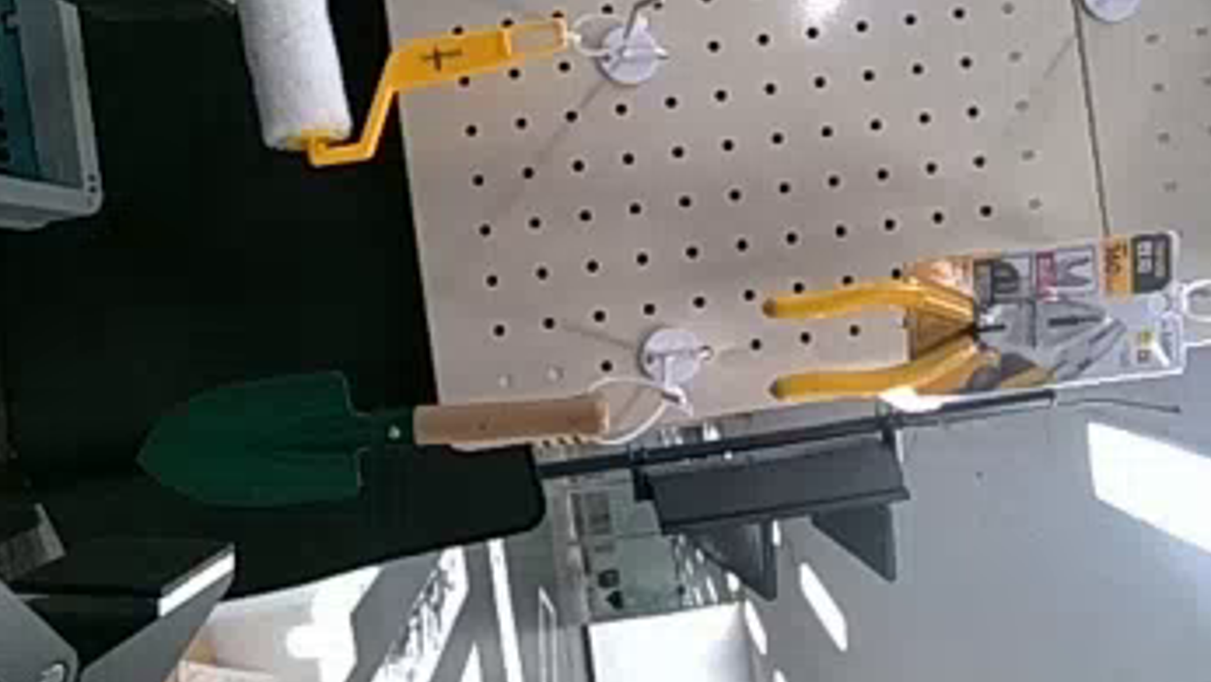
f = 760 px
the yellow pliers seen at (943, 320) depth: 14.3 inches.
